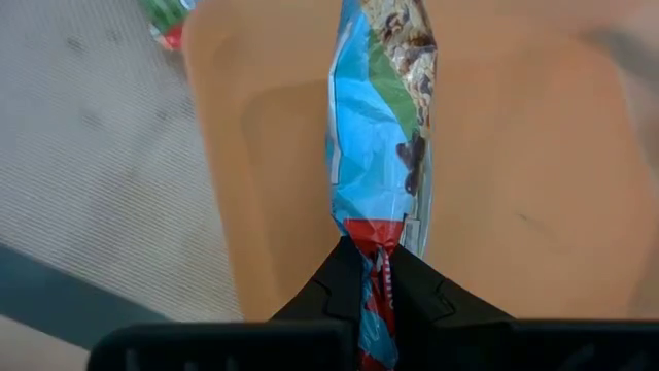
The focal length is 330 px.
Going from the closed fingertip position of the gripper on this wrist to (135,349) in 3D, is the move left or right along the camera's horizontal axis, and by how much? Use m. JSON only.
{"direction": "left", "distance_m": 0.031}

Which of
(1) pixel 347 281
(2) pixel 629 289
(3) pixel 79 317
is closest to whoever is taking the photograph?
(1) pixel 347 281

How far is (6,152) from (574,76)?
12.27 inches

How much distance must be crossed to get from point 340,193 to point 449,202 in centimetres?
12.0

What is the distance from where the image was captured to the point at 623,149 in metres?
0.21

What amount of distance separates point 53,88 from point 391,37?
0.16m

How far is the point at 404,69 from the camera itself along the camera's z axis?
8.5 cm

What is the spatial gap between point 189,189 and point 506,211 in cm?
17.2

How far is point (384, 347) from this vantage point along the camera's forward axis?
0.08 metres

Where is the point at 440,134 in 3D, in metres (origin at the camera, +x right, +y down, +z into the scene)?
(0.061, -0.031, 0.188)

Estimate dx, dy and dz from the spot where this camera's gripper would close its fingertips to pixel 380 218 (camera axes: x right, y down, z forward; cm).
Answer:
(0.2, -1.2, -2.9)

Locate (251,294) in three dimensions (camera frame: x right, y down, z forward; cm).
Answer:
(-3.9, 5.1, 16.3)

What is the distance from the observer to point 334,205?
8.5 cm

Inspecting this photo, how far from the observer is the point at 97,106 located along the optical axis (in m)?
0.16

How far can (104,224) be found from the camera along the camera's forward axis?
15.5 centimetres

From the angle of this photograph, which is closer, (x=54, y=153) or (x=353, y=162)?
(x=353, y=162)

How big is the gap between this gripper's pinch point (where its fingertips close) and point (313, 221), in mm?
64

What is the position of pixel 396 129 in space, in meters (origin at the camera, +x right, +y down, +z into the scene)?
(0.016, -0.015, 0.083)

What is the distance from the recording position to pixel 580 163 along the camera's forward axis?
0.20 meters

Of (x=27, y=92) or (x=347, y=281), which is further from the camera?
(x=27, y=92)

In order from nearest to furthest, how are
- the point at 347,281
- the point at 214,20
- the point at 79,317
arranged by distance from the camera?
the point at 347,281
the point at 79,317
the point at 214,20

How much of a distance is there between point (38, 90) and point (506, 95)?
247 mm

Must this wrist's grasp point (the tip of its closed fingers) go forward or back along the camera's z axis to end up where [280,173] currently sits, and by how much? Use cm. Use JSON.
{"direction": "forward", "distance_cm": 6.1}

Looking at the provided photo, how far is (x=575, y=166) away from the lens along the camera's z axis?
202 mm

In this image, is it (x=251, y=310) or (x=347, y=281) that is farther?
(x=251, y=310)

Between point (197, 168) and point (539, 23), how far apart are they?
223 mm

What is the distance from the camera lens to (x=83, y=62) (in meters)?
0.16
